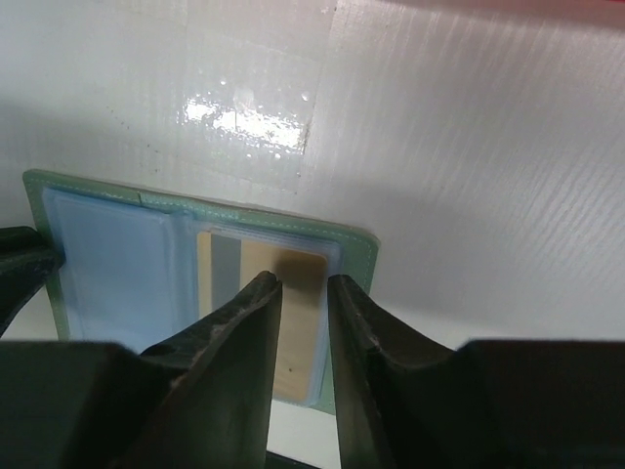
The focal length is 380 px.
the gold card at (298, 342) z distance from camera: 18 centimetres
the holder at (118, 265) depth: 18 centimetres
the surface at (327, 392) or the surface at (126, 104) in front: the surface at (126, 104)
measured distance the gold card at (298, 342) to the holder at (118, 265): 9 centimetres
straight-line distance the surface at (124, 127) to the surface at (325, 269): 10 centimetres
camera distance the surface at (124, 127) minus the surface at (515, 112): 3 centimetres
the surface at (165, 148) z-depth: 15 centimetres
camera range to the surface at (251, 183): 15 centimetres
